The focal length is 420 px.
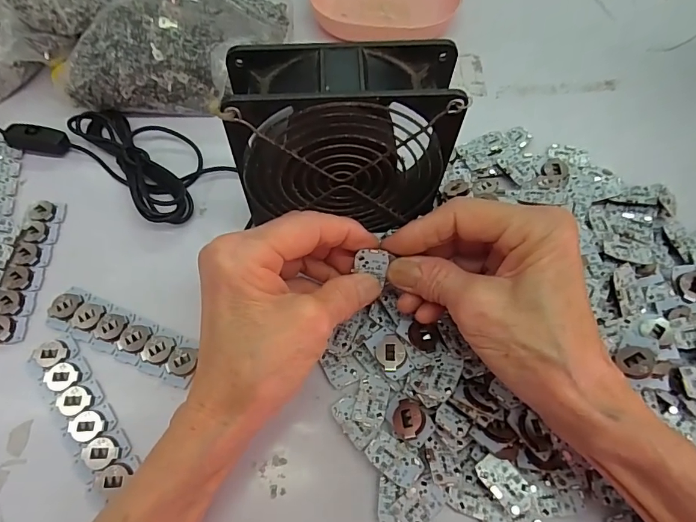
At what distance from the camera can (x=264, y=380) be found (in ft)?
0.573

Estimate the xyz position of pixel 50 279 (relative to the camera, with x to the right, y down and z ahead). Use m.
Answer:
(-0.205, 0.013, 0.276)

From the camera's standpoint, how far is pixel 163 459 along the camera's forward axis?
6.82 inches

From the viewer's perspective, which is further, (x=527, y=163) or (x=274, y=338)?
(x=527, y=163)

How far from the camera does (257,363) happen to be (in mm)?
173

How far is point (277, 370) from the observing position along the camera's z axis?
177 millimetres

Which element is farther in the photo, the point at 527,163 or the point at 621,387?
the point at 527,163

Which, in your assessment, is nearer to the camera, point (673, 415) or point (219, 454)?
point (219, 454)

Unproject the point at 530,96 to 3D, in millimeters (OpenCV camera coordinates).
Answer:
(152, -137, 370)

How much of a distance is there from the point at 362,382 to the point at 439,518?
81 mm

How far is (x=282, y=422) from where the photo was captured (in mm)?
239

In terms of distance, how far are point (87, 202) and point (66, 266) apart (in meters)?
0.054

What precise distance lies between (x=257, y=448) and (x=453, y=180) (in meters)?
0.221

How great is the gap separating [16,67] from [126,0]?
0.359 ft

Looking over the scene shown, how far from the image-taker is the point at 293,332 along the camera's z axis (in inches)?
7.02

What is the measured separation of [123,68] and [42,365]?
225mm

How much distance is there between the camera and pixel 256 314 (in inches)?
6.95

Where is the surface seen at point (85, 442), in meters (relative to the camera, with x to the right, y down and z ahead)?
(-0.149, 0.103, 0.223)

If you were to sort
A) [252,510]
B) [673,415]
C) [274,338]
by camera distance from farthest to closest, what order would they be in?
[673,415] > [252,510] > [274,338]

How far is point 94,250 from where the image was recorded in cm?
28.6

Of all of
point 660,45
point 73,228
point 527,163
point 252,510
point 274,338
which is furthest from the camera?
point 660,45

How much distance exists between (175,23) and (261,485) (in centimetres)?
34.4

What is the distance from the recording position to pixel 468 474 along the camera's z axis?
0.221 meters
